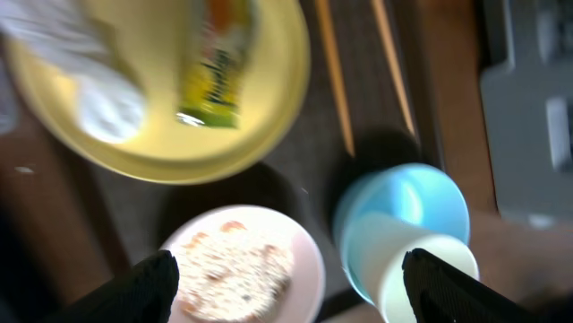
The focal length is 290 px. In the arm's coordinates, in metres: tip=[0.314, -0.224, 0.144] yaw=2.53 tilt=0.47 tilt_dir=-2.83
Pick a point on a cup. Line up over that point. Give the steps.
Cup: pixel (380, 237)
Going straight down, the gripper lands at: (234, 187)
Error right in the image ≈ 0.097 m
Error up in the image ≈ -0.030 m
Image right, in the arm's axes = (cos(yaw), sin(yaw)) = (cos(2.53), sin(2.53)) = (-0.819, 0.574)
Image up, in the arm's axes = (-sin(yaw), cos(yaw)) = (-0.574, -0.819)
Move = error right × image right + error up × image up = 0.097 × (-0.819, 0.574) + (-0.030) × (-0.574, -0.819) = (-0.062, 0.080) m
Target = tip + move = (0.314, -0.224) + (-0.062, 0.080) = (0.252, -0.144) m
Length of the move = √((-0.062)² + 0.080²) = 0.101 m
Lined up to begin with (within 0.02 m)? 0.101 ≥ 0.02, so no
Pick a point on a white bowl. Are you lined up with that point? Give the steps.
White bowl: pixel (260, 218)
Going straight down, the gripper lands at: (234, 187)
Error right in the image ≈ 0.015 m
Error up in the image ≈ -0.020 m
Image right, in the arm's axes = (cos(yaw), sin(yaw)) = (cos(2.53), sin(2.53)) = (-0.819, 0.574)
Image up, in the arm's axes = (-sin(yaw), cos(yaw)) = (-0.574, -0.819)
Move = error right × image right + error up × image up = 0.015 × (-0.819, 0.574) + (-0.020) × (-0.574, -0.819) = (-0.001, 0.025) m
Target = tip + move = (0.314, -0.224) + (-0.001, 0.025) = (0.313, -0.199) m
Length of the move = √((-0.001)² + 0.025²) = 0.025 m
Lined up (within 0.02 m)? 0.025 ≥ 0.02, so no
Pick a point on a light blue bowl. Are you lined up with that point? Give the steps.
Light blue bowl: pixel (408, 192)
Going straight down, the gripper lands at: (234, 187)
Error right in the image ≈ 0.161 m
Error up in the image ≈ -0.010 m
Image right, in the arm's axes = (cos(yaw), sin(yaw)) = (cos(2.53), sin(2.53)) = (-0.819, 0.574)
Image up, in the arm's axes = (-sin(yaw), cos(yaw)) = (-0.574, -0.819)
Move = error right × image right + error up × image up = 0.161 × (-0.819, 0.574) + (-0.010) × (-0.574, -0.819) = (-0.126, 0.101) m
Target = tip + move = (0.314, -0.224) + (-0.126, 0.101) = (0.188, -0.123) m
Length of the move = √((-0.126)² + 0.101²) = 0.161 m
Lined up (within 0.02 m)? 0.161 ≥ 0.02, so no
